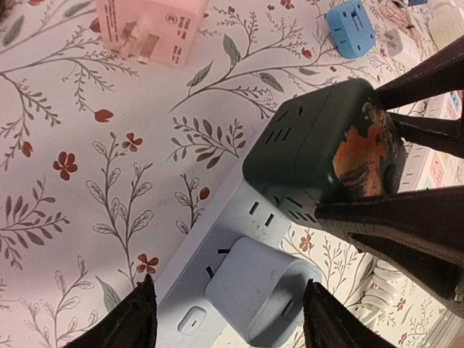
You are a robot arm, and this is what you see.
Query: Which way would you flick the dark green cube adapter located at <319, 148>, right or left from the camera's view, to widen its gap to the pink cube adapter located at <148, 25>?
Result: Right.
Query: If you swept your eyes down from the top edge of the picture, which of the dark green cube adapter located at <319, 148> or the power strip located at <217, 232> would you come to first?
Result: The dark green cube adapter.
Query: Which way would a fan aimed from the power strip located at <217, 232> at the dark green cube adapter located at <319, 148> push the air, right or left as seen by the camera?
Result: Right.
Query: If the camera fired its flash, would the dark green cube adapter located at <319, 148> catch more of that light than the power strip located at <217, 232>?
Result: Yes.
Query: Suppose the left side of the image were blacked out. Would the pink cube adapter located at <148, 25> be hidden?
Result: Yes.
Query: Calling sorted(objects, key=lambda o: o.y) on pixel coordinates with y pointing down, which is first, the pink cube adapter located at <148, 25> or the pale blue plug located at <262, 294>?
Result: The pink cube adapter.
